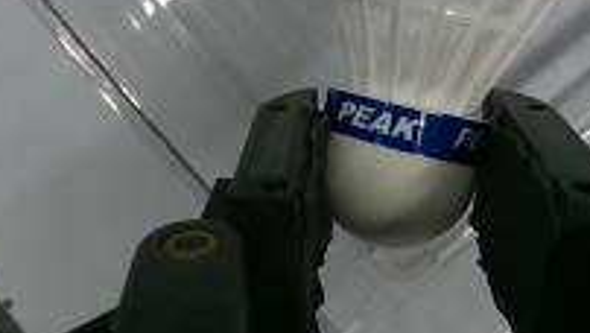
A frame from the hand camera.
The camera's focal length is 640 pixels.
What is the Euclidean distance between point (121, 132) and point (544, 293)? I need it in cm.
~13.9 cm
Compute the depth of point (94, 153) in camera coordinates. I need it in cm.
~18.8 cm
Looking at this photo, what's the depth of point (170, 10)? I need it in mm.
~180 mm
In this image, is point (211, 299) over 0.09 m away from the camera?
No
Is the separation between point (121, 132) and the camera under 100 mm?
No
